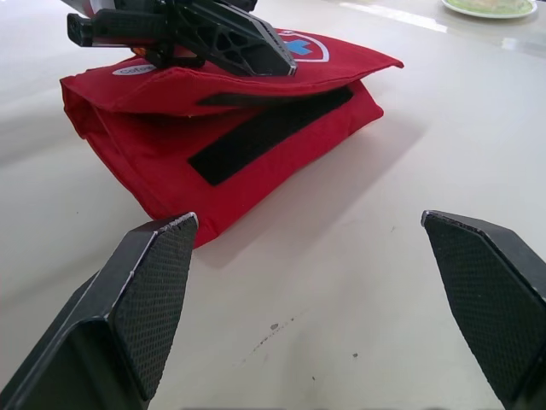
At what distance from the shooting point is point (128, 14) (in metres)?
0.163

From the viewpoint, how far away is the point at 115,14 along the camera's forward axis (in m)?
0.160

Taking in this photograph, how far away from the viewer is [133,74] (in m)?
0.192

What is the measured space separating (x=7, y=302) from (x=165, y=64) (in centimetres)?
15.1

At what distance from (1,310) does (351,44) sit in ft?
0.858

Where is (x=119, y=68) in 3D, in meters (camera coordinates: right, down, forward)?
(-0.096, -0.084, 0.205)

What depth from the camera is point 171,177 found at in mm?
183

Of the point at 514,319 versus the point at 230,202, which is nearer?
the point at 514,319

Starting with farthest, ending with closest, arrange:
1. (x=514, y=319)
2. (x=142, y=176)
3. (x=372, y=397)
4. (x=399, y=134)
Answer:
1. (x=399, y=134)
2. (x=142, y=176)
3. (x=372, y=397)
4. (x=514, y=319)

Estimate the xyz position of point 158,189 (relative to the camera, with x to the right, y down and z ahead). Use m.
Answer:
(-0.062, -0.008, 0.178)

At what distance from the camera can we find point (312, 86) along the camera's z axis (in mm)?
177

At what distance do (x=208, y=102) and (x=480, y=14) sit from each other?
0.418m

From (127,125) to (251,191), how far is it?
8.0 cm

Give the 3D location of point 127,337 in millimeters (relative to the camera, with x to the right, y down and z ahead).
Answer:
(-27, 25, 60)

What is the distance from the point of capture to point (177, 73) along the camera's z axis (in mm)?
138

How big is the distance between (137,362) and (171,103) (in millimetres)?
126

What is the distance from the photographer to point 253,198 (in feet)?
0.632

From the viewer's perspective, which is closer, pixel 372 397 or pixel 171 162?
pixel 372 397

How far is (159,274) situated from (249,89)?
110 millimetres

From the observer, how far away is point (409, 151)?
0.778 ft

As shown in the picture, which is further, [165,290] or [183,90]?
[183,90]

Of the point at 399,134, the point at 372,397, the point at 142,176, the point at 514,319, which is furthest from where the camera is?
the point at 399,134

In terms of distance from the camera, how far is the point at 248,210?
191mm
